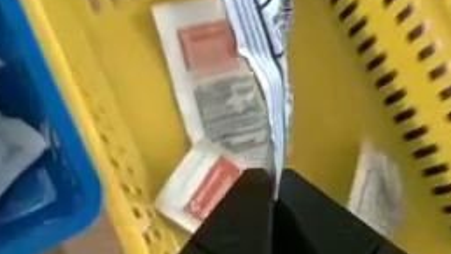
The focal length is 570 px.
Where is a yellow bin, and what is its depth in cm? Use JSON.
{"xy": [399, 77], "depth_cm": 19.0}
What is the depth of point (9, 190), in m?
0.18
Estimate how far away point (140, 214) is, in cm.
15.1
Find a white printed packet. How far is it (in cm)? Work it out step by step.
Pixel: (217, 93)
Opposite edges: (191, 0), (235, 153)
Apparent size = sqrt((235 - 191)^2 + (153 - 0)^2) = 159 px
Physical size: about 5.7 cm
Depth = focal length * physical size / apparent size = 570 * 5.7 / 159 = 20.4 cm
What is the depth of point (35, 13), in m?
0.14
